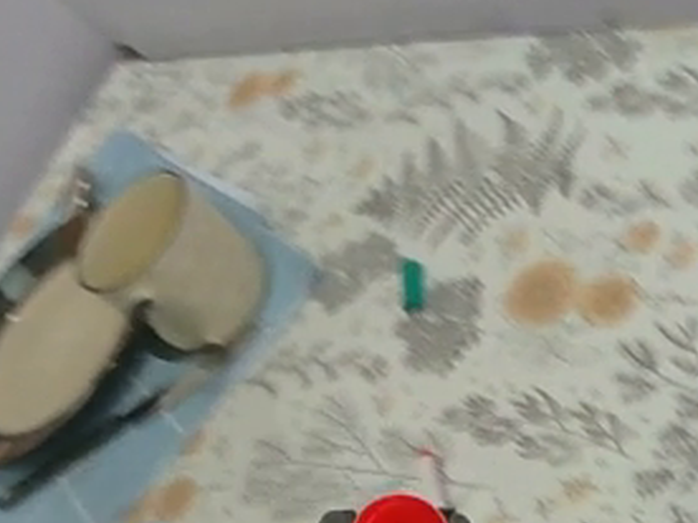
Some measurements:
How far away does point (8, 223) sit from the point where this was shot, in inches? 38.5 in
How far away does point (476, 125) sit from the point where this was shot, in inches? 24.6 in
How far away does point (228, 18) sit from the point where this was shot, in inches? 33.5 in
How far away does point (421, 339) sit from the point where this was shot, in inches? 21.5 in
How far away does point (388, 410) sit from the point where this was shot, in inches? 20.8 in
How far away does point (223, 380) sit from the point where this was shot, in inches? 24.6 in
